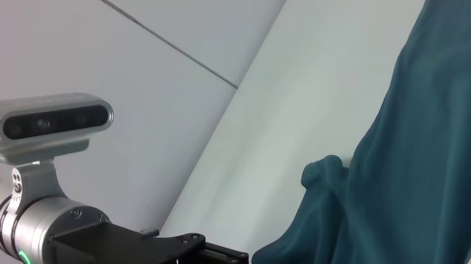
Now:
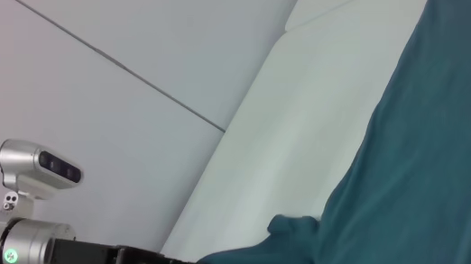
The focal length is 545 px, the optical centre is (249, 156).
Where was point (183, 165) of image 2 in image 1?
[196, 122]
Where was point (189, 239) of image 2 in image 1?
[203, 194]
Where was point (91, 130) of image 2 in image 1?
[102, 85]
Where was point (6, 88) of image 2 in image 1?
[15, 41]
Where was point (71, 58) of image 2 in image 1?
[81, 10]
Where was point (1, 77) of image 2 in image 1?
[10, 30]
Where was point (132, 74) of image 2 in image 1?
[142, 27]
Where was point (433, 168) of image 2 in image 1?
[463, 103]
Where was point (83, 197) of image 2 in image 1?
[95, 154]
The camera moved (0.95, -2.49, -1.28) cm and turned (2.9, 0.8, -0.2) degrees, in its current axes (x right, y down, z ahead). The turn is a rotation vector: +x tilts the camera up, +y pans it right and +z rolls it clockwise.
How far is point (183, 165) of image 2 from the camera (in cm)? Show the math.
In image 1: (196, 122)
Lens distortion: small
Without the rotation = (196, 122) rotated by (-2.9, -0.8, 0.2) degrees = (188, 149)
Parallax in y = 149 - 165 = -16 px
Pixels from centre = 149 - 156 = -7 px
Depth = (focal length · move down - pixels from centre · move ahead) / parallax = (545 · (-2.49) - (-7) · (-1.28)) / (-16) = (-1357.05 - 8.96) / (-16) = -1366.01 / (-16) = 85.4 cm
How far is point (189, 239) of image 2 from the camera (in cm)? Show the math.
In image 1: (203, 194)
Lens distortion: small
Without the rotation = (203, 194) rotated by (-2.9, -0.8, 0.2) degrees = (195, 222)
Parallax in y = 222 - 239 = -17 px
Pixels from centre = 222 - 156 = 66 px
Depth = (focal length · move down - pixels from centre · move ahead) / parallax = (545 · (-2.49) - 66 · (-1.28)) / (-17) = (-1357.05 - (-84.48)) / (-17) = -1272.57 / (-17) = 74.9 cm
